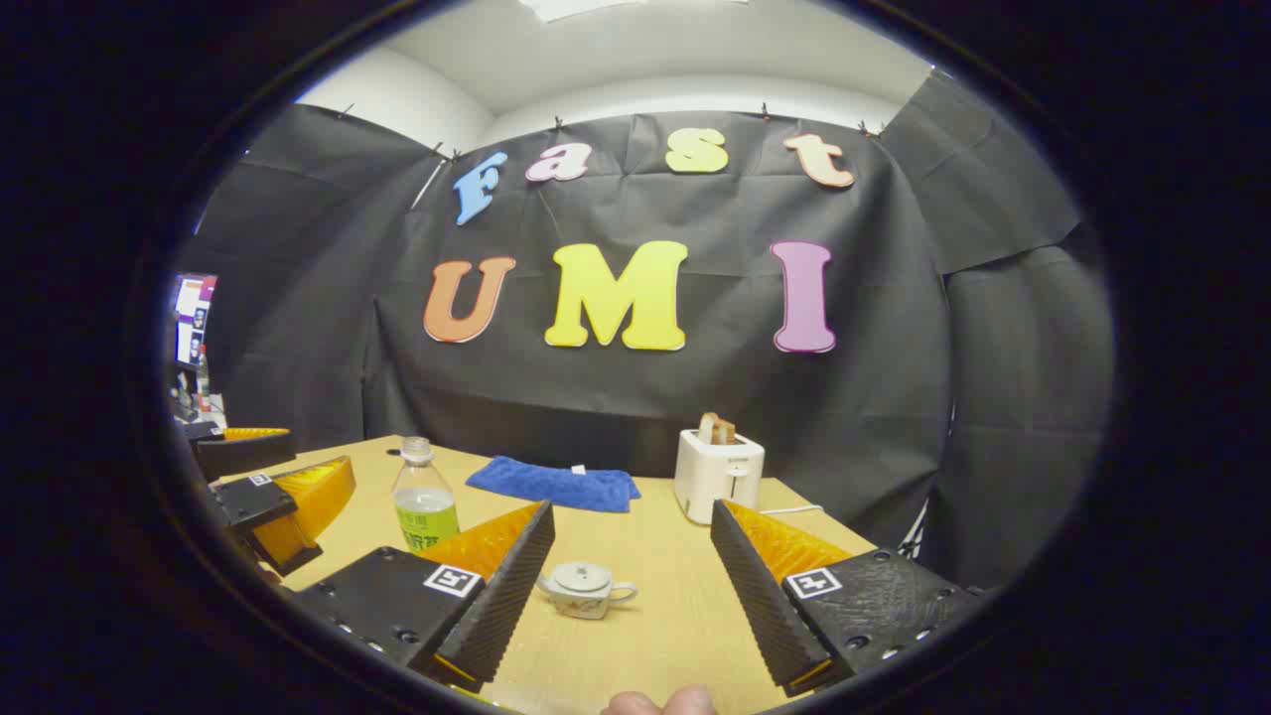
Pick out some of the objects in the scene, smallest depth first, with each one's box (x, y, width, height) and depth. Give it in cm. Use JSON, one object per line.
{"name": "white teapot", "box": [537, 562, 101, 57], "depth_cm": 19.9}
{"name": "plastic bottle", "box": [393, 437, 67, 117], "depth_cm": 20.0}
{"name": "white toaster", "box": [674, 430, 90, 94], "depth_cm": 49.1}
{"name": "blue towel", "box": [466, 456, 174, 56], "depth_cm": 61.4}
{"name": "pink letter", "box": [771, 241, 65, 112], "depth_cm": 65.3}
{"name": "yellow letter", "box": [545, 241, 142, 110], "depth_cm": 76.8}
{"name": "yellow letter", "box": [666, 128, 62, 45], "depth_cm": 80.6}
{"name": "orange letter", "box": [423, 257, 92, 86], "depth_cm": 83.8}
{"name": "pink letter", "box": [525, 143, 67, 39], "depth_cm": 87.7}
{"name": "blue letter", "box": [453, 152, 54, 73], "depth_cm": 93.0}

